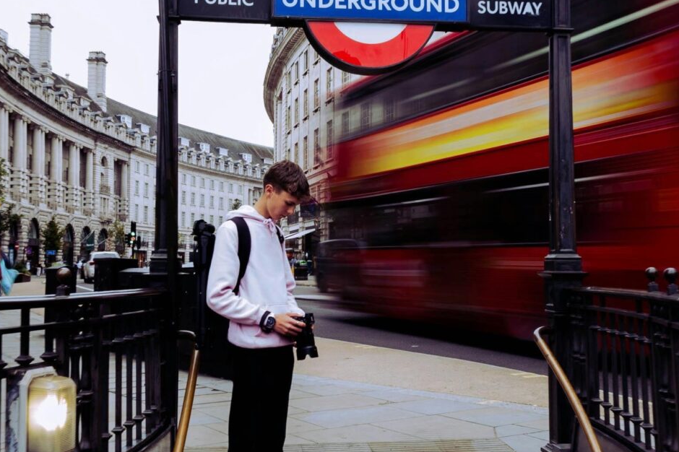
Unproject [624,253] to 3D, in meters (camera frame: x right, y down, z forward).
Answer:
(3.14, 0.31, 7.71)

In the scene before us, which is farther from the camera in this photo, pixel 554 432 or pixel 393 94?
pixel 393 94

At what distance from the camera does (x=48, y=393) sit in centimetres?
245

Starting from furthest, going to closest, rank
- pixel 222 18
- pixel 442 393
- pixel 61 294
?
1. pixel 442 393
2. pixel 222 18
3. pixel 61 294

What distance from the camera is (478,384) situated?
24.9 ft

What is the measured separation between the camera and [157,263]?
394cm

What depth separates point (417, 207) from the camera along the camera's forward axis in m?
11.1

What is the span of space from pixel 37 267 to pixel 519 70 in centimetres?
5373

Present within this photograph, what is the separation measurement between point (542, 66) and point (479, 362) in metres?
3.97

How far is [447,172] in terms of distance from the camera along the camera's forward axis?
10.4m

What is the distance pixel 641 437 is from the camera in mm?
3785

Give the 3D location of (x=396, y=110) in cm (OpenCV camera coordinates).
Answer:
(95, -193, 1172)

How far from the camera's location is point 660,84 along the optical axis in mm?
7440

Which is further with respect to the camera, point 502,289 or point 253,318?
point 502,289

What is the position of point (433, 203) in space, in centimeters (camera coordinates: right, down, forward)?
(144, -35, 1072)

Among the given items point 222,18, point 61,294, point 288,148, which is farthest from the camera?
point 288,148

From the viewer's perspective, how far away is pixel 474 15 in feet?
14.2

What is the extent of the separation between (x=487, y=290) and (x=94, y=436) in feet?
24.2

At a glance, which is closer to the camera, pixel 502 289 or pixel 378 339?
pixel 502 289

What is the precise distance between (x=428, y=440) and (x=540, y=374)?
3.66 metres

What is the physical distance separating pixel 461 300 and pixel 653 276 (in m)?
7.10

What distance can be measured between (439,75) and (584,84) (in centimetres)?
289

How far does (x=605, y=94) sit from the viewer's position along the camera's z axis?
26.5 feet
